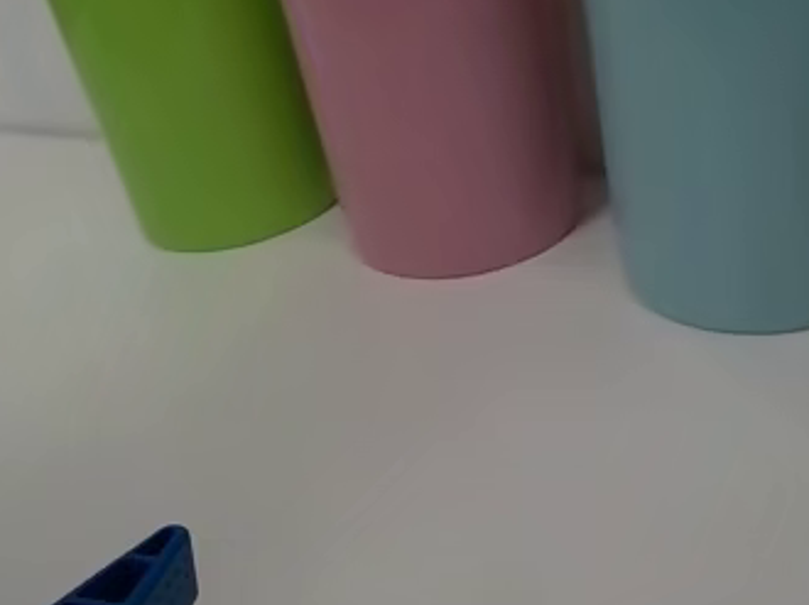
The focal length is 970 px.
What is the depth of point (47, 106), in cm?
87.2
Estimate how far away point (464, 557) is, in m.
0.370
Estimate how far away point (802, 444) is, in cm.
40.0
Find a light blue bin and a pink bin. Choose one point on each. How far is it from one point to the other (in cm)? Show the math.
Light blue bin: at (751, 23), depth ≈ 39.6 cm
Pink bin: at (422, 15), depth ≈ 48.3 cm
Gap in the image plane ≈ 14.8 cm
Depth gap = 48.3 − 39.6 = 8.7 cm
Total distance = √(gap in the image plane² + depth gap²) = √(14.8² + 8.7²) = 17.2 cm
